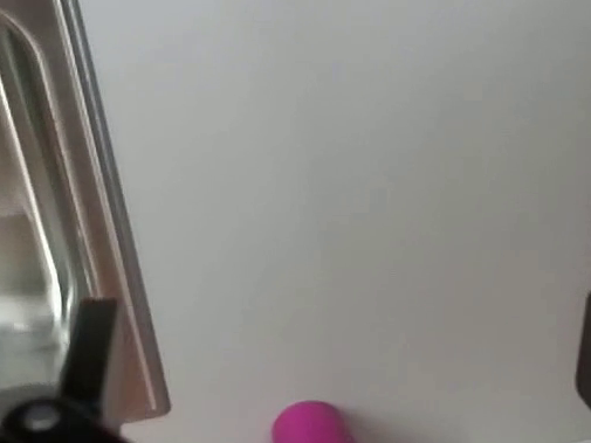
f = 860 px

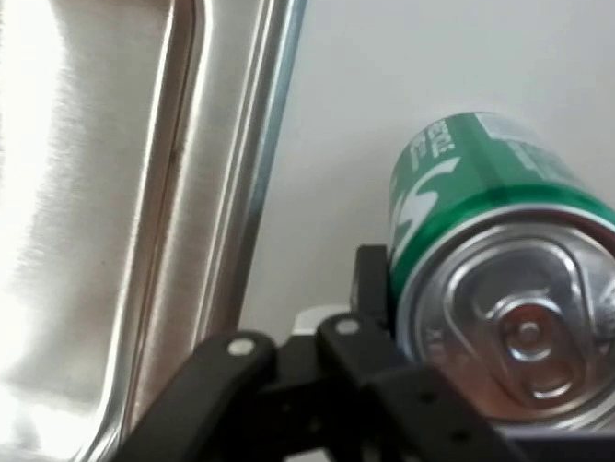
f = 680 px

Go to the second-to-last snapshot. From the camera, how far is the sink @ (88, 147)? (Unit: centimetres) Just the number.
53.6
